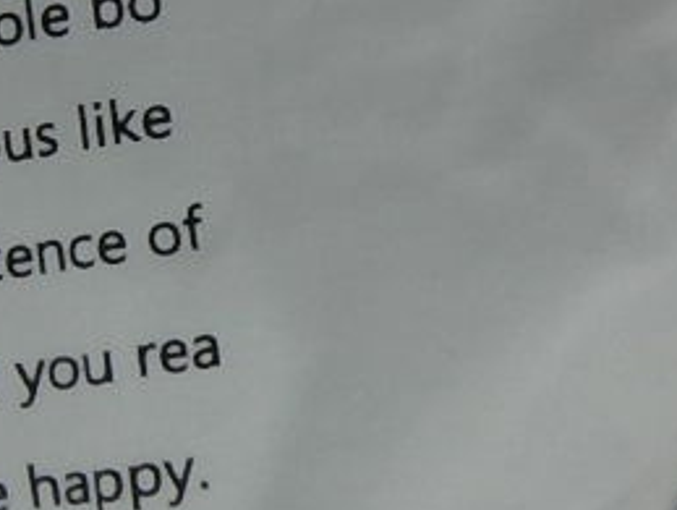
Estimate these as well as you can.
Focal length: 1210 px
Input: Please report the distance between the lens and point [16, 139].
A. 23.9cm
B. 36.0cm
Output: A. 23.9cm
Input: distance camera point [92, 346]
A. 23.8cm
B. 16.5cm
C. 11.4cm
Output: A. 23.8cm
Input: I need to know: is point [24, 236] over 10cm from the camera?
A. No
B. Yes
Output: B. Yes
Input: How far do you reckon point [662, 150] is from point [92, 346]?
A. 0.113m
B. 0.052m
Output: A. 0.113m
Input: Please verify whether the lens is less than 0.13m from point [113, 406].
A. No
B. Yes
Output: A. No
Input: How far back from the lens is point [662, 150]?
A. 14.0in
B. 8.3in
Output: B. 8.3in
